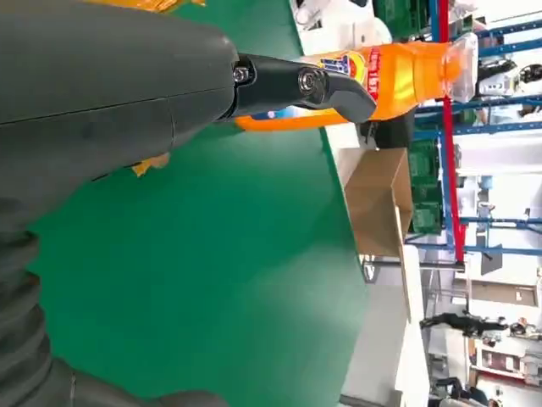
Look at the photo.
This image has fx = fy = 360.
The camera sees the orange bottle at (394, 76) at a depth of 38 centimetres.
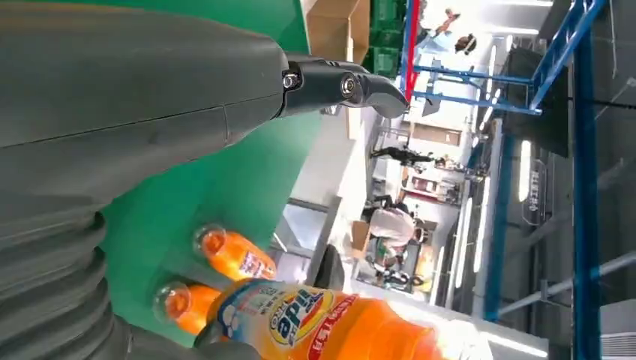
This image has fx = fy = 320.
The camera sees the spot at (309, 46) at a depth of 86 centimetres.
